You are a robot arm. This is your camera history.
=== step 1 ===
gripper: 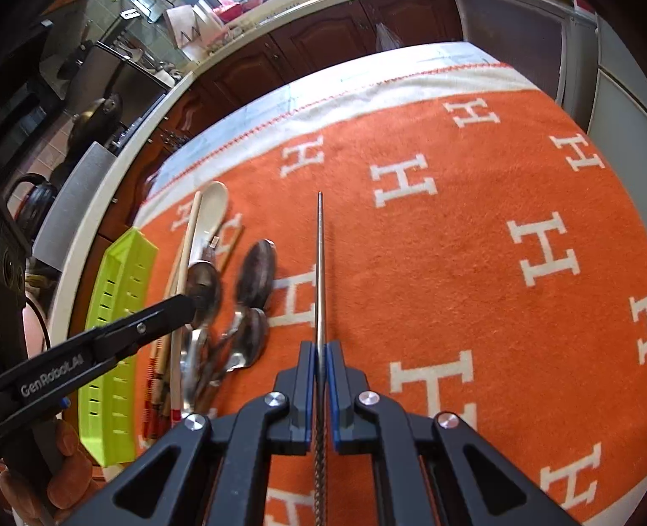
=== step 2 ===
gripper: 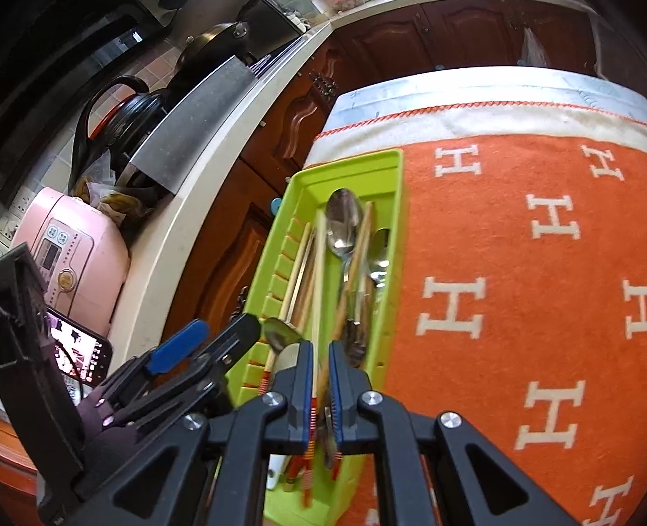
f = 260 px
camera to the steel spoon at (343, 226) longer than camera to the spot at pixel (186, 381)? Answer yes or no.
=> Yes.
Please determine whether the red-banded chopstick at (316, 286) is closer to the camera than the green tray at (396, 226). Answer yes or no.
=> No.
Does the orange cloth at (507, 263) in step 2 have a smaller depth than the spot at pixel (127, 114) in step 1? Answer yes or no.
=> Yes.
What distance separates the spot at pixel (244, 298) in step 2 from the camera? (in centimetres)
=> Approximately 37.7 centimetres.
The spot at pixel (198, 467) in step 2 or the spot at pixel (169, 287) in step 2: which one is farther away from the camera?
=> The spot at pixel (169, 287) in step 2.
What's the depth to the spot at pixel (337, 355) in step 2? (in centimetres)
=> Approximately 10.5 centimetres.
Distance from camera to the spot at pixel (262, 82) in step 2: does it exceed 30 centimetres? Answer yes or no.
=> Yes.
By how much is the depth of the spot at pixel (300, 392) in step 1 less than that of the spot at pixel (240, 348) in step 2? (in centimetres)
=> 4.9 centimetres.
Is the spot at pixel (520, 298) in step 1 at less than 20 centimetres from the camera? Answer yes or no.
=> Yes.
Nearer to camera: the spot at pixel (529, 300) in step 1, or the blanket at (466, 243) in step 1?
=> The spot at pixel (529, 300) in step 1.
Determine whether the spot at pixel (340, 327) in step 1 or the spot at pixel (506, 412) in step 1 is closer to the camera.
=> The spot at pixel (506, 412) in step 1.
